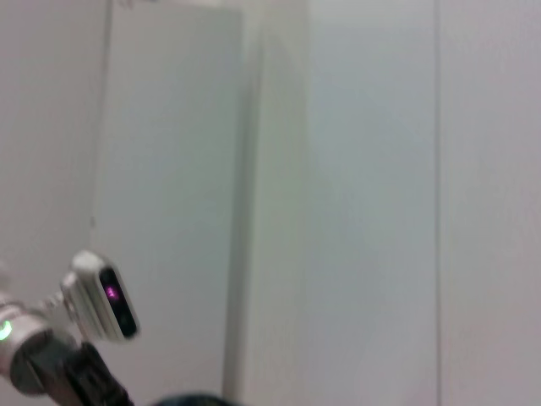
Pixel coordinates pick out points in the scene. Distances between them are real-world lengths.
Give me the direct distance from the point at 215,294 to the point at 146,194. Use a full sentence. The real-world distance between the point at 215,294 and the point at 146,194 is approximately 31 cm.
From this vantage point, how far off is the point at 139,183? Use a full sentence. Seen from the camera, the point at 139,183 lies at a depth of 130 cm.
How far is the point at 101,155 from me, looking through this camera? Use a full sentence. The point at 101,155 lies at roughly 129 cm from the camera.
